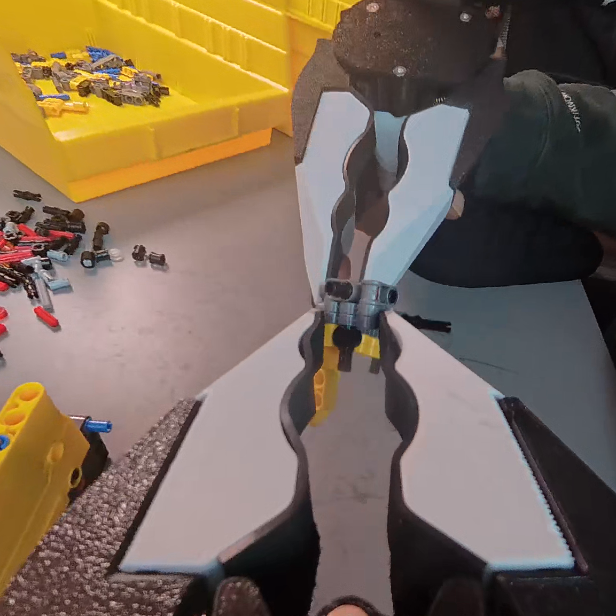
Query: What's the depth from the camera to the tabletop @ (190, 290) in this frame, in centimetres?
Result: 28.1 cm.
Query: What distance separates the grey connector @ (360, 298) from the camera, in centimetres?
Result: 14.4 cm.
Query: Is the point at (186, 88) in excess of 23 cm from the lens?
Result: Yep.
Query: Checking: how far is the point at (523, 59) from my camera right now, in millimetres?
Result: 950 mm.
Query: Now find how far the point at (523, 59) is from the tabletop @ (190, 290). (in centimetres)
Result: 100.7 cm.
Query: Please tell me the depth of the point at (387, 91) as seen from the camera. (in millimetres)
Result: 207 mm.
